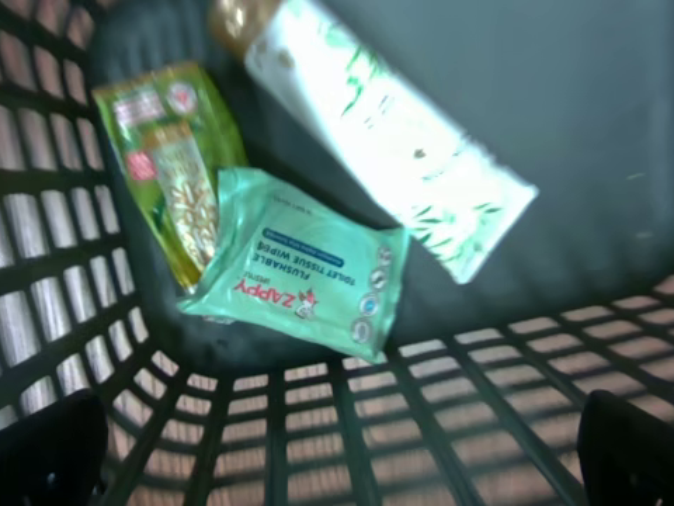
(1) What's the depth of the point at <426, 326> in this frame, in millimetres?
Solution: 294 millimeters
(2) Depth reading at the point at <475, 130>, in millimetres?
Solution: 287 millimeters
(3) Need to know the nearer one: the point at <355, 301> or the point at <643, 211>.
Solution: The point at <355, 301>
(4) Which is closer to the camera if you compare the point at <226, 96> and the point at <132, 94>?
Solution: The point at <132, 94>
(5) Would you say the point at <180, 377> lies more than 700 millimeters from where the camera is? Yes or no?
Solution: No
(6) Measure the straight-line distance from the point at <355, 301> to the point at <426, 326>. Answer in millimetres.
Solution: 60 millimeters
